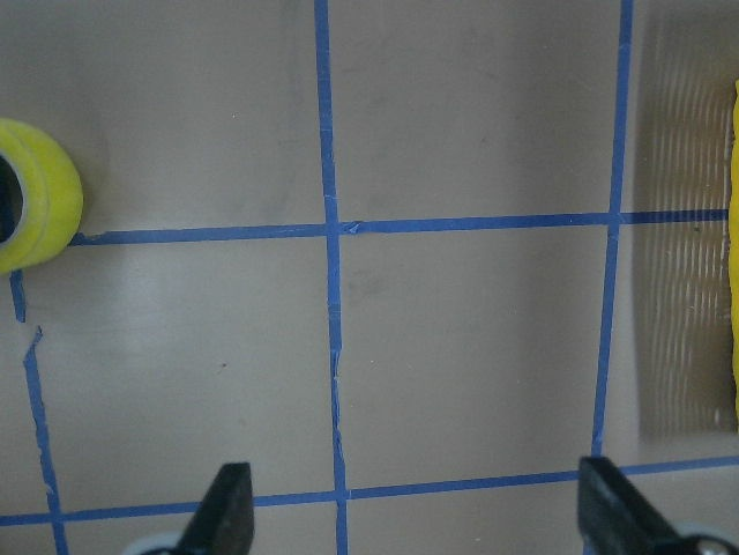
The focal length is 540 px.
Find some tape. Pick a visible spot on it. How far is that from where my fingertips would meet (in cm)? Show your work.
Where the fingertips would meet: at (411, 471), depth ≈ 16.0 cm
Tape: at (42, 167), depth ≈ 36.8 cm
Ahead = object depth - fingertip depth = 36.8 - 16.0 = 20.8 cm
Right of the fingertips ≈ -23.8 cm
Down from the fingertips ≈ -13.3 cm
Total distance = √(ahead² + right² + down²) = √(20.8² + (-23.8)² + (-13.3)²) = 34.3 cm
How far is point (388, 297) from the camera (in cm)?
44.8
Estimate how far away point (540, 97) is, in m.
0.425
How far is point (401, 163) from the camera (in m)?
0.425
